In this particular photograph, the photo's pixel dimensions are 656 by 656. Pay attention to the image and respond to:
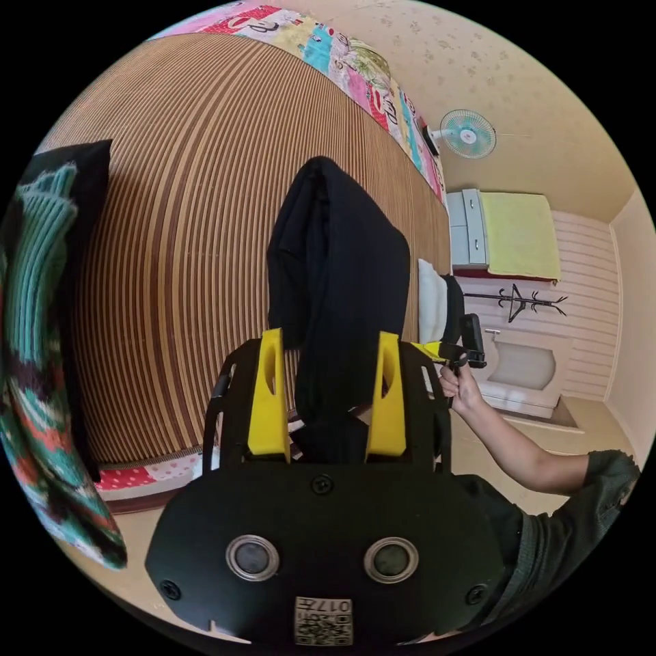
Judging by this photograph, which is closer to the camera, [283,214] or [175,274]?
[175,274]

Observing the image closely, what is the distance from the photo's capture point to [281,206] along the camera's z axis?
0.767 feet

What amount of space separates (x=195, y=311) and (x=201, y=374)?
0.250 ft

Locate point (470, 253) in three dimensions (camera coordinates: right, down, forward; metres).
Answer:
(1.390, -0.820, 1.524)

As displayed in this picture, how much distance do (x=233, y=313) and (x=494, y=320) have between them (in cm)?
257.8

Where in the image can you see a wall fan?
[468,134]

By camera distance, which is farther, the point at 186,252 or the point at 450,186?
the point at 450,186

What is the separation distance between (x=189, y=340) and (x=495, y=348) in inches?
107.90

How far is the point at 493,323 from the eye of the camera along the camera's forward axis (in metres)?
1.804

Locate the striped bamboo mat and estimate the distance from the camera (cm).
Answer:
[184, 239], 15.8 cm

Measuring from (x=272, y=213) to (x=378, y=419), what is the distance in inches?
10.81

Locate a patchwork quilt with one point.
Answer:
(355, 69)

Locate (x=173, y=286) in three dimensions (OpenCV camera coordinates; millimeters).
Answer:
(-171, -53, 161)

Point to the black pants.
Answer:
(334, 273)

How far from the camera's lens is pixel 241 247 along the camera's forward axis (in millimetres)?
210

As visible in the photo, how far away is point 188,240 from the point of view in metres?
0.162

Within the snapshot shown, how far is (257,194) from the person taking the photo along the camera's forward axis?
0.206 metres

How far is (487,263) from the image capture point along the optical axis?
4.702 ft

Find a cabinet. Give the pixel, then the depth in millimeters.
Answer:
[468,229], 1484 millimeters

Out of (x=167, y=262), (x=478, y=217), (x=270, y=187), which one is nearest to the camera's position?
(x=167, y=262)

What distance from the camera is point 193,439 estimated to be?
0.634ft

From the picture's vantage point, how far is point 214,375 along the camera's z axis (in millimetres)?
211
